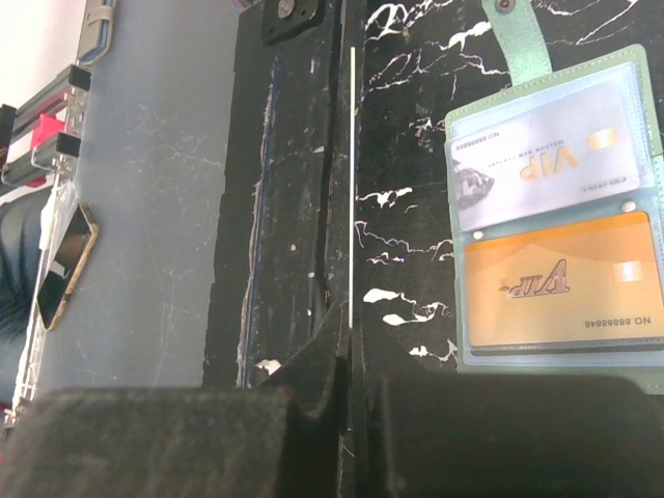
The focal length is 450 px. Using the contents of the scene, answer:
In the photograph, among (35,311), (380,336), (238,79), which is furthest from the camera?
(35,311)

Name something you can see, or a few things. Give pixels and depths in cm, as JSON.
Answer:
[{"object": "orange card", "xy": [565, 281], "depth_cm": 20.1}, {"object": "silver-grey card", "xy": [546, 167], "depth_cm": 21.6}]

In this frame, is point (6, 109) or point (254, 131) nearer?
point (254, 131)

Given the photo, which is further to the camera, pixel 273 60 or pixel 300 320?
pixel 273 60

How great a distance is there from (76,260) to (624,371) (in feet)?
2.016

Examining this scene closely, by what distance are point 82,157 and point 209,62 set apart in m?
0.318

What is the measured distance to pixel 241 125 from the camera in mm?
415

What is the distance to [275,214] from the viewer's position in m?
0.364

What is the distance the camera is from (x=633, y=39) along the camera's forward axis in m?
0.208

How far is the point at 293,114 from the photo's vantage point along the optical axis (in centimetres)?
37.3

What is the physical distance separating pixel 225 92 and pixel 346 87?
15.7cm

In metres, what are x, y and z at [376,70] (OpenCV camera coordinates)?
(0.032, -0.127, 0.319)

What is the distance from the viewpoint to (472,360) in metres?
0.223

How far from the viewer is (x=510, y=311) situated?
0.707 feet

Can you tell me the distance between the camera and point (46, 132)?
0.749 m

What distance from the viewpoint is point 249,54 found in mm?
427

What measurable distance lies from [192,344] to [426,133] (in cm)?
27.0

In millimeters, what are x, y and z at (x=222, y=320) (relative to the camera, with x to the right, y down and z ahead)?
(-91, 59, 380)
